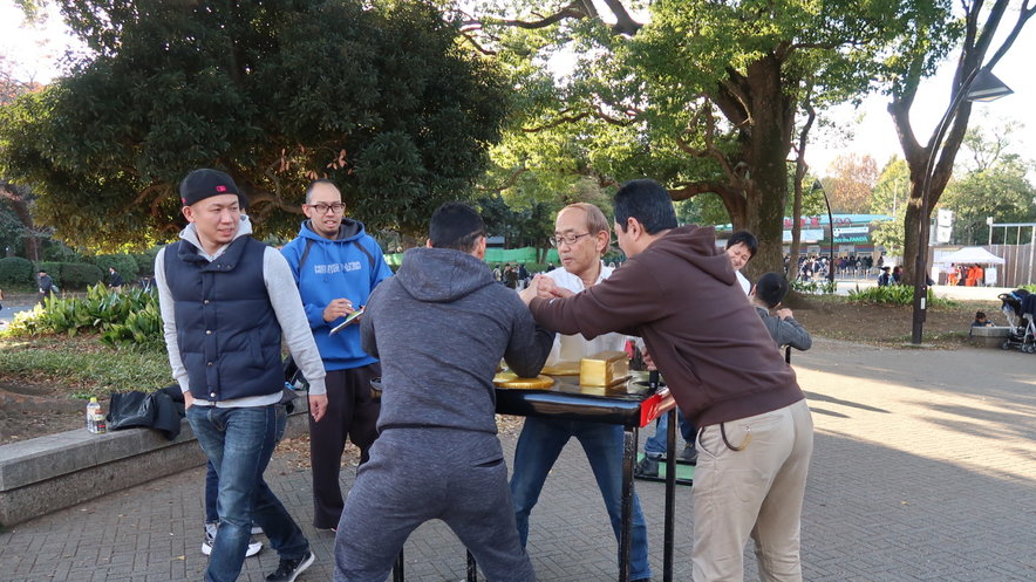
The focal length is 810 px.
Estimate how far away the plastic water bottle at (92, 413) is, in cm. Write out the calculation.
Endpoints: (94, 396), (90, 432)
Physical size ≈ 24.3 cm
Size in pixels = √((94 − 90)² + (432 − 396)²) = 36 px
Depth = focal length × physical size / size in pixels = 810 × 24.3 / 36 = 546.8 cm
